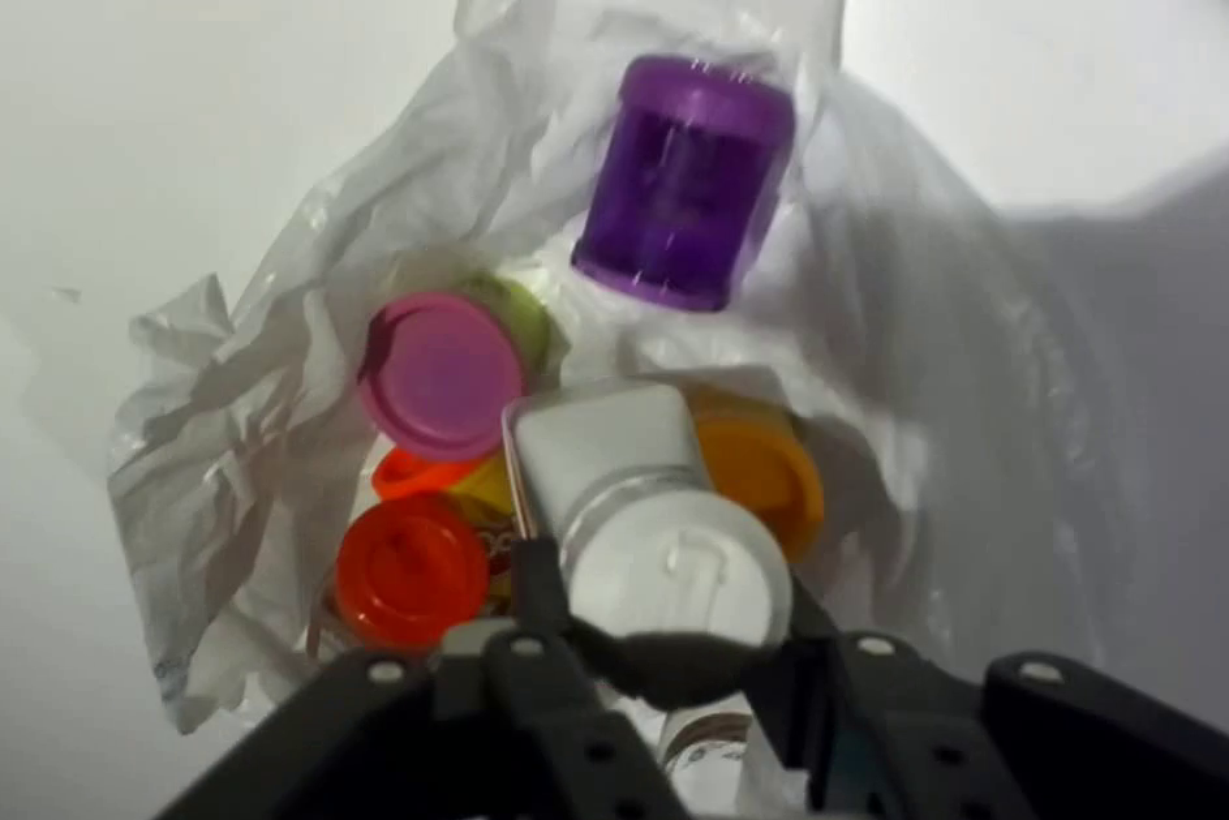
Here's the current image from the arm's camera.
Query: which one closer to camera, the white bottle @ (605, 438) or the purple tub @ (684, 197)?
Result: The white bottle
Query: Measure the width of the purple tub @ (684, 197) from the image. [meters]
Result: Approx. 0.048 m
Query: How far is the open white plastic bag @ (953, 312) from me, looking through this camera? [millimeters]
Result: Approx. 270 mm
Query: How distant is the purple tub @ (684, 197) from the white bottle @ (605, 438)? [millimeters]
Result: Approx. 100 mm
